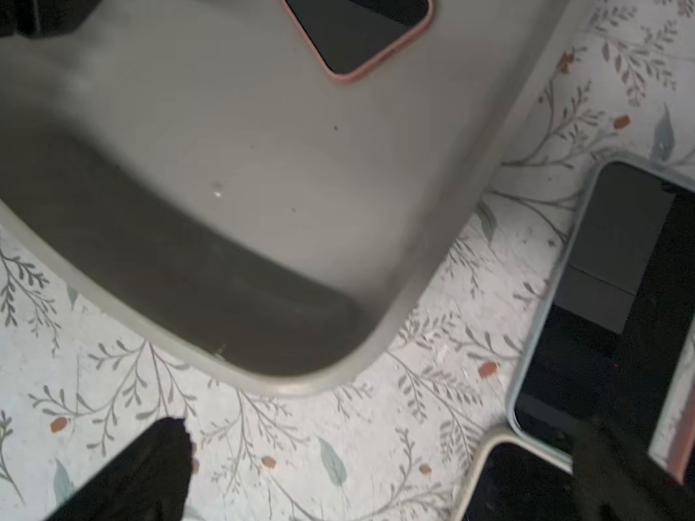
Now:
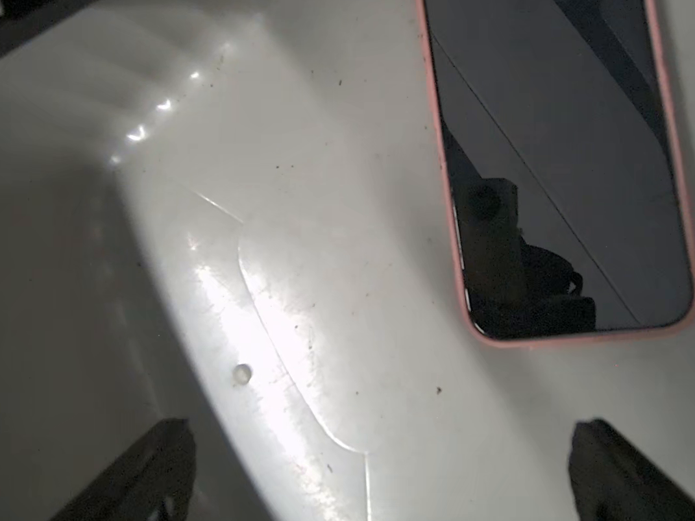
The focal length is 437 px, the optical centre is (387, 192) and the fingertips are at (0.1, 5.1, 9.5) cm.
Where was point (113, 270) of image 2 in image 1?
[101, 180]
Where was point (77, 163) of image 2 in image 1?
[51, 121]
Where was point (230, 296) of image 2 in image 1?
[185, 147]
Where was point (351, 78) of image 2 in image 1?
out of view
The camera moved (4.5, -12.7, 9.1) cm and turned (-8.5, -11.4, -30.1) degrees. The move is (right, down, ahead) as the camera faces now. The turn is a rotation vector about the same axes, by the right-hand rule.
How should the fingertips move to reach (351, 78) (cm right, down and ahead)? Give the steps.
Match in image 1: out of view, so can't triangulate
Depth by eye ~ 16.8 cm
Right of the camera ~ -1.4 cm
Down from the camera ~ -4.1 cm
From the fingertips = (right, down, depth) - fingertips = (-1.4, -4.1, 16.8) - (0.1, 5.1, 9.5) = (-1.5, -9.2, 7.3) cm
Between the fingers? no
